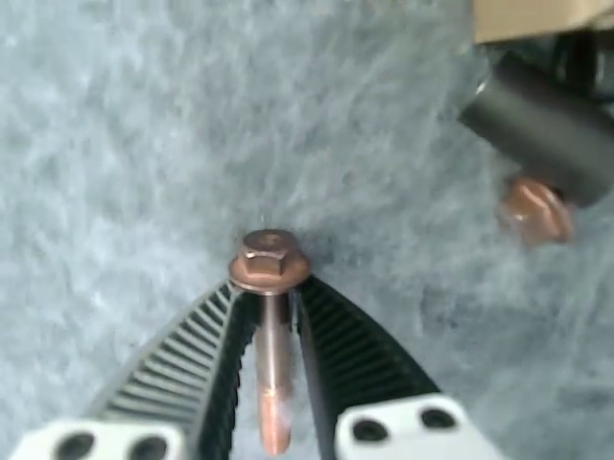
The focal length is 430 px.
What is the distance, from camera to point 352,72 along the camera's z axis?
11.0 centimetres

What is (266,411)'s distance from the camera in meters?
0.133

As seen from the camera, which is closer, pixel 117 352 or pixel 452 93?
pixel 452 93

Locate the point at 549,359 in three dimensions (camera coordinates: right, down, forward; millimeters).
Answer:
(77, 40, 136)

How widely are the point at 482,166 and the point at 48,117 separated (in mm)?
117

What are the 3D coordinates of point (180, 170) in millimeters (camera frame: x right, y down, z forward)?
(-34, -18, 120)

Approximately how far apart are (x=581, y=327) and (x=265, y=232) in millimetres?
100

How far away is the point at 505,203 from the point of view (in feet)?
0.369

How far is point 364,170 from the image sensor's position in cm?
11.8

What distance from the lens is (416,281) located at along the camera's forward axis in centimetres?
12.9

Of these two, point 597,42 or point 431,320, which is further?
point 431,320

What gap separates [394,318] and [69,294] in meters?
0.101

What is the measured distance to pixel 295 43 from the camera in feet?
0.354

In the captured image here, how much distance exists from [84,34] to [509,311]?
0.140 meters

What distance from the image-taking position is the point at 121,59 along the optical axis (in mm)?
111

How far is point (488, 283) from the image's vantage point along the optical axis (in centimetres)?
12.8

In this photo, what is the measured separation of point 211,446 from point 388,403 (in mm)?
33

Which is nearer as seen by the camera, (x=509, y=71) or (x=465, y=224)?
(x=509, y=71)

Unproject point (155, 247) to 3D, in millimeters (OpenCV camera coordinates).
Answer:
(-44, 4, 129)

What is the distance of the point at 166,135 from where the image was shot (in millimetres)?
117

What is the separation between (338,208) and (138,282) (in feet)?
0.214
